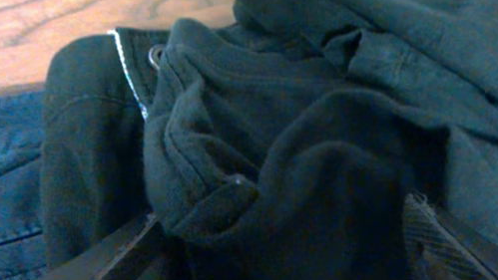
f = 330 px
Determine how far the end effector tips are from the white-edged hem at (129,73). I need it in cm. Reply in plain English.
The white-edged hem at (129,73) sits 7.5 cm from the gripper's fingertips.
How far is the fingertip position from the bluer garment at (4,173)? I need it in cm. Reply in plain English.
The bluer garment at (4,173) sits 11.2 cm from the gripper's fingertips.
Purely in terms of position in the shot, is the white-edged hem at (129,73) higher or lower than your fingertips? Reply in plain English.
In the shot, the white-edged hem at (129,73) appears higher than the fingertips.
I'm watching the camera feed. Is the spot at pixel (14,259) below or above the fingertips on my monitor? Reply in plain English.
The spot at pixel (14,259) appears below the fingertips in the frame.
